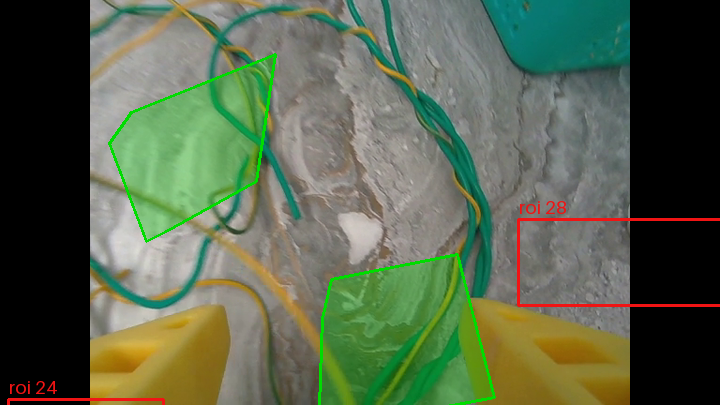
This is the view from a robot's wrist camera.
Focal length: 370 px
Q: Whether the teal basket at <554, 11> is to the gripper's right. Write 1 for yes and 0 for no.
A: 1
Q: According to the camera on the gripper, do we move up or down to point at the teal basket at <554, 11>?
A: Up.
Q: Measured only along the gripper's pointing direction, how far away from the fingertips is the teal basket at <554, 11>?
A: 109 millimetres.
